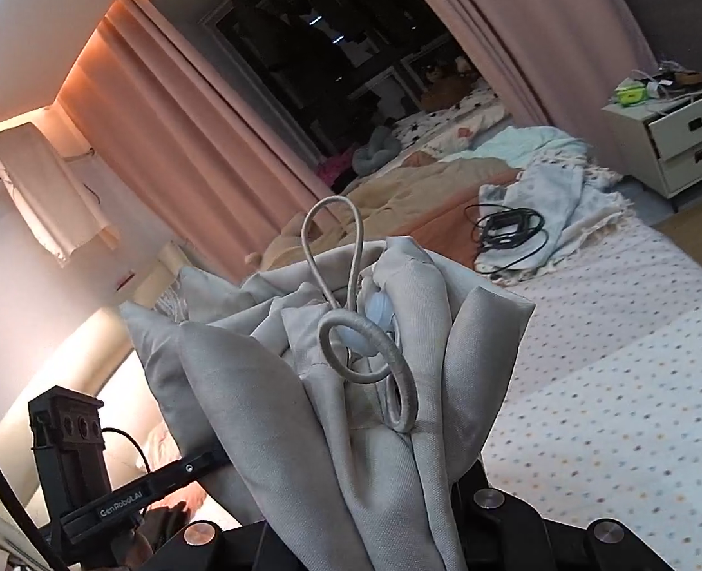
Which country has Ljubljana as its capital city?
Ljubljana is the capital city of Slovenia.
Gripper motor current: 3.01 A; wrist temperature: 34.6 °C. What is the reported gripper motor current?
It is 3.01 A.
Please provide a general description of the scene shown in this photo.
The photo shows a tilted view of a bedroom, with bunched grey fabric held up close to the camera. Behind it is a bed with spotted bedding and several rumpled fabrics. Pink curtains hang on either side of a dark area in the background.
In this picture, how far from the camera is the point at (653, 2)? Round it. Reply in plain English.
I'd say 36 inches.
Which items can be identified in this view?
The view includes grey fabric with a looped cord, a bed with spotted bedding, pink curtains, a coiled black cable, a white cabinet with drawers and black gripper parts.
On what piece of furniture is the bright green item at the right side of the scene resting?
The bright green item is resting on top of a white cabinet with drawers.
